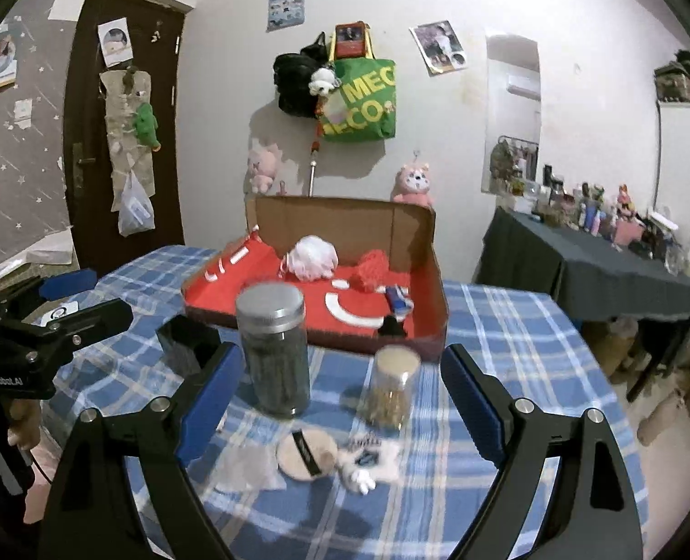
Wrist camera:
Input: Camera-to-spot at (297, 147) range in inches?
Output: approx. 50.1 inches
Input: Guess how far the spot at (268, 207) is from the lens. Use inches.
Output: approx. 21.2 inches
Input: Estimate how far from the lens the spot at (276, 48) is. Use inches.
Output: approx. 41.1 inches
Input: Compute the depth of the spot at (468, 46) in camera coordinates. Use inches.
Output: approx. 34.4 inches
